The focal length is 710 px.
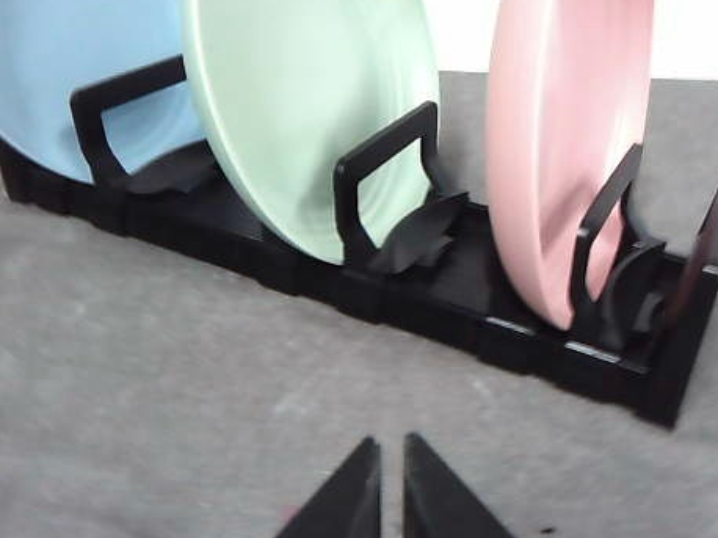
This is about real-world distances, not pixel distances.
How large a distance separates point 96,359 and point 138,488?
83mm

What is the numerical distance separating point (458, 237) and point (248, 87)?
146mm

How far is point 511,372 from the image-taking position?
0.318 metres

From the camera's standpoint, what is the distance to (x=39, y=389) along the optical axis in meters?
0.305

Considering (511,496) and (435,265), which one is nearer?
(511,496)

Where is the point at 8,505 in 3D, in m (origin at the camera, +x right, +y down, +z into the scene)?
(-0.121, 0.082, 0.251)

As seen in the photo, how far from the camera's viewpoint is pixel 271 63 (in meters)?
0.352

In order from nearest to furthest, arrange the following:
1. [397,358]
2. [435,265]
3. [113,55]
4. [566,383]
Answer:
[566,383]
[397,358]
[435,265]
[113,55]

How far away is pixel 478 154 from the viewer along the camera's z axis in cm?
52.8

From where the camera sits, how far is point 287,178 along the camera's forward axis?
0.357 metres

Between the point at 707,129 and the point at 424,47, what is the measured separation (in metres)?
0.298

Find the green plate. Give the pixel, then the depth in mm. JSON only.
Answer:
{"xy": [306, 82], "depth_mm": 379}

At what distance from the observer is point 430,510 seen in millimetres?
94

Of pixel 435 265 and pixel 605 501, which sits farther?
pixel 435 265

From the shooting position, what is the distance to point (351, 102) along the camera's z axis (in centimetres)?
40.9

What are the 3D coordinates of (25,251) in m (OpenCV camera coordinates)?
(-0.182, -0.009, 0.399)

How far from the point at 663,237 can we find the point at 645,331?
12.4 centimetres

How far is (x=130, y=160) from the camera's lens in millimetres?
439
